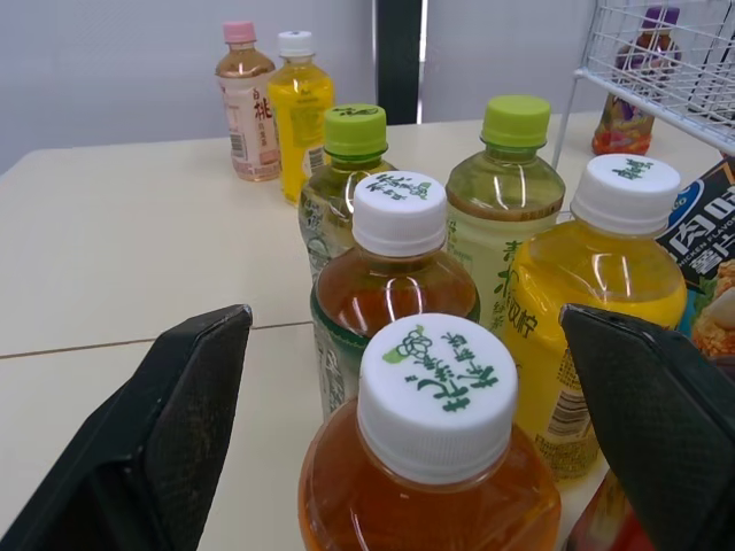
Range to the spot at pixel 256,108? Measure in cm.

I'd estimate 45.4 centimetres.

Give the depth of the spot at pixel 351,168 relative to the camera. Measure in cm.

The spot at pixel 351,168 sits about 20.4 centimetres away.

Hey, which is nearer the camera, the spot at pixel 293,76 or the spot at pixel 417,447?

The spot at pixel 417,447 sits closer.

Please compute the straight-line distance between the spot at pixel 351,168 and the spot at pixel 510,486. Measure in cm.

Roughly 14.9 centimetres in a straight line.

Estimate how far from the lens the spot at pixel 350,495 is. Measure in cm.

The depth is 9.1 centimetres.

